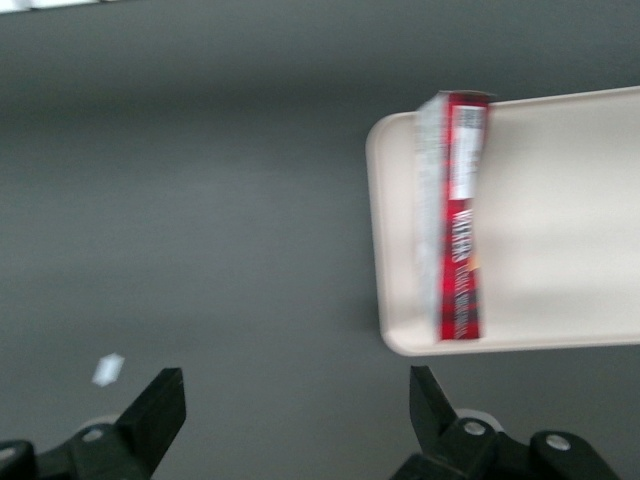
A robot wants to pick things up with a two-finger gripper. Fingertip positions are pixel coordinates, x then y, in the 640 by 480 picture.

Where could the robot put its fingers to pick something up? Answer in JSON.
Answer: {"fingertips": [[421, 220], [475, 217]]}

